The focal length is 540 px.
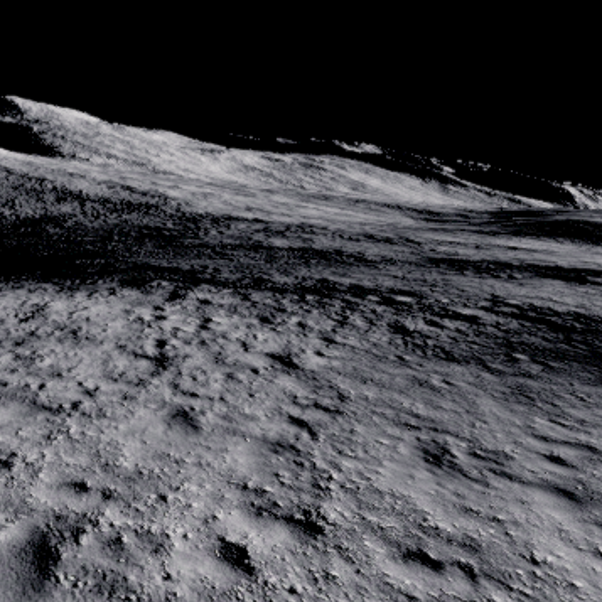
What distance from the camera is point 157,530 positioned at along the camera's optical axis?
584 centimetres

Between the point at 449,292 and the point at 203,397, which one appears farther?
the point at 449,292

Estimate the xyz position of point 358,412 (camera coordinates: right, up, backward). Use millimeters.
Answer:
(1041, -2120, -10485)

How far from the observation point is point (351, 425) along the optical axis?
9.73 m

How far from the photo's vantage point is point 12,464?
6940 millimetres

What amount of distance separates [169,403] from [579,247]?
63367 millimetres

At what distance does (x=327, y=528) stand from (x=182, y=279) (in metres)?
25.5

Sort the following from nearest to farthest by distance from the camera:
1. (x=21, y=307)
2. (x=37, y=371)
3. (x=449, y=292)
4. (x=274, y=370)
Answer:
1. (x=37, y=371)
2. (x=274, y=370)
3. (x=21, y=307)
4. (x=449, y=292)

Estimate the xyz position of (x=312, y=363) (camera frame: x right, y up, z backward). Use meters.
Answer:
(0.24, -1.59, -13.87)

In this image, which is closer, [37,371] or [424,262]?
[37,371]

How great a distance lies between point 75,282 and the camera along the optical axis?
30.1 m

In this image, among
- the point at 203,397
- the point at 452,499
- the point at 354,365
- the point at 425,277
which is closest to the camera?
the point at 452,499

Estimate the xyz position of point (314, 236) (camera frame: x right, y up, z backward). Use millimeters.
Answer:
(1172, 6645, -56408)

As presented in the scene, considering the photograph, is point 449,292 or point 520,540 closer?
point 520,540

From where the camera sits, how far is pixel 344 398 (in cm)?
1125

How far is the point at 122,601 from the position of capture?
15.4ft

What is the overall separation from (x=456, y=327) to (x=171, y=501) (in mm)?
14510

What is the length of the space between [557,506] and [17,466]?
7157 mm

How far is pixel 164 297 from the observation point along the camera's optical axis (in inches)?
929

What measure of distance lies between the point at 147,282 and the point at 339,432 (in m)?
22.0

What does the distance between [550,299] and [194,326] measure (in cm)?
1599

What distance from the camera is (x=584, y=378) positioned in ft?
45.4

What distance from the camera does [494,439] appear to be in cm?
973
